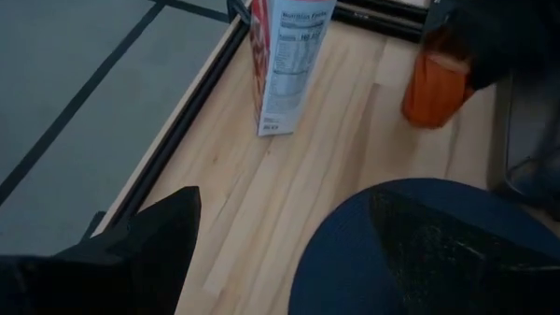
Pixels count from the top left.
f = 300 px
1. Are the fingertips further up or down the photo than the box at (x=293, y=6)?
Down.
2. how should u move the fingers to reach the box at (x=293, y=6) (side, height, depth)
15mm right, then 83mm up, then 185mm forward.
